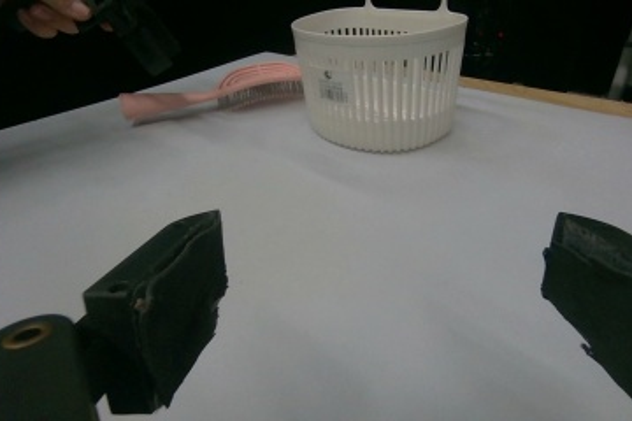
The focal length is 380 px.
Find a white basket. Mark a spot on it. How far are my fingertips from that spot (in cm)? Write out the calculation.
Where the fingertips would meet: pixel (375, 232), depth ≈ 11.2 cm
White basket: pixel (378, 55), depth ≈ 28.9 cm
Forward = object depth − fingertip depth = 28.9 − 11.2 = 17.7 cm
Right of the fingertips ≈ 1.6 cm
Down from the fingertips ≈ -12.4 cm
Total distance = √(forward² + right² + down²) = √(17.7² + 1.6² + (-12.4)²) = 21.7 cm
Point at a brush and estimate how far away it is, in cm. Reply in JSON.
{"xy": [267, 81], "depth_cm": 46.7}
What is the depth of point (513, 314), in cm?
19.5
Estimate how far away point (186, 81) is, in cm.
57.9
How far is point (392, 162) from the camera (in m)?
0.333
